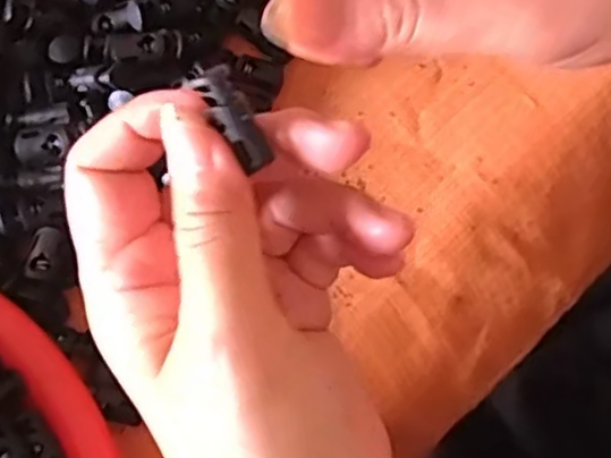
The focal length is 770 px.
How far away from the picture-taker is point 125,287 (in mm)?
190

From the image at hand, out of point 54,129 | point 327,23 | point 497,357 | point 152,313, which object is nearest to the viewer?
point 327,23

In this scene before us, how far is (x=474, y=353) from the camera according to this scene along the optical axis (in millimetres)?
304

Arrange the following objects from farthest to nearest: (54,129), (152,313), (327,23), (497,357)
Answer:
(497,357) → (54,129) → (152,313) → (327,23)

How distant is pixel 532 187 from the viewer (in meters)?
0.307

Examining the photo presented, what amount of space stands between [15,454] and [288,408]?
11.6 centimetres

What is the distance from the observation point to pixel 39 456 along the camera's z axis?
0.246 m

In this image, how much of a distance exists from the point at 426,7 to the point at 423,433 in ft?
0.602

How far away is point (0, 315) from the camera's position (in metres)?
0.264

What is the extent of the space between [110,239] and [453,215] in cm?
15.1

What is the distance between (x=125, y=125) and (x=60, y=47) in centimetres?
11.7

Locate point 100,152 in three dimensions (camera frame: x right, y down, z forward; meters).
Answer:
(-0.053, -0.020, 0.196)

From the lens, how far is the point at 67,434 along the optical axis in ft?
0.840

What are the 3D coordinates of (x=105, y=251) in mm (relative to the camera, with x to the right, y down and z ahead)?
(-51, 6, 193)

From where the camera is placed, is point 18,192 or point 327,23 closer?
point 327,23

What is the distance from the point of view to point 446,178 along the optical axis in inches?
12.04

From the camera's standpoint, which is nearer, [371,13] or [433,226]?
[371,13]

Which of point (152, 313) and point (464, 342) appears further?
point (464, 342)

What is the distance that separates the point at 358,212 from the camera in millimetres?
194

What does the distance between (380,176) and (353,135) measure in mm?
122

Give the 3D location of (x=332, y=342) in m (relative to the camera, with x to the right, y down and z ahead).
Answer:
(0.008, 0.035, 0.234)

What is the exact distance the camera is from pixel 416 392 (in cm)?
29.4
